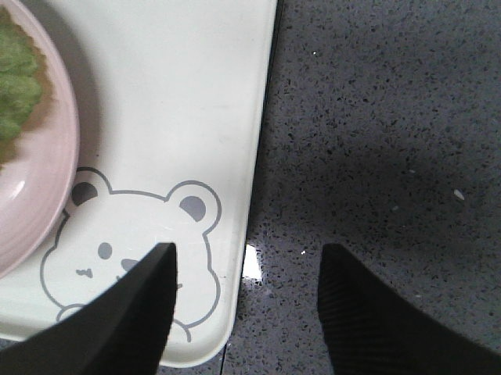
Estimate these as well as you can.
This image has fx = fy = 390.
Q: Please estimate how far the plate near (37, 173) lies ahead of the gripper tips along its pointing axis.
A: 12.6 cm
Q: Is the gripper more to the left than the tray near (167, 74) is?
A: no
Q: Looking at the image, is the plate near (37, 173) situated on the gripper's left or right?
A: left
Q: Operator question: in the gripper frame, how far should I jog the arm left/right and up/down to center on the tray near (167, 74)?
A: 4.9 cm to the left; 4.3 cm up
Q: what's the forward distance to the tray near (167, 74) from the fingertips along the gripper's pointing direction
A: 14.1 cm
